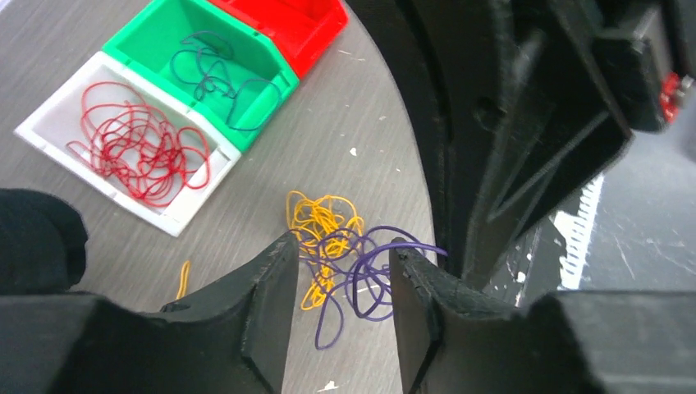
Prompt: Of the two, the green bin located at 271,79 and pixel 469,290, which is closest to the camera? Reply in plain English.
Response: Closer: pixel 469,290

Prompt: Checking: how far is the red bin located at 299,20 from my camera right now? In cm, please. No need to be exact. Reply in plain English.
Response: The red bin located at 299,20 sits about 51 cm away.

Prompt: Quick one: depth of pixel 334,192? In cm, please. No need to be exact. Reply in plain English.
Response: Looks like 45 cm.

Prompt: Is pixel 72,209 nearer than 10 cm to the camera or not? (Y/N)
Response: N

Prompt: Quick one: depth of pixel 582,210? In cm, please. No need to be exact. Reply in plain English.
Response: About 47 cm.

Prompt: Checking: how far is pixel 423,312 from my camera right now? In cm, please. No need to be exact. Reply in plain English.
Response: Around 8 cm.

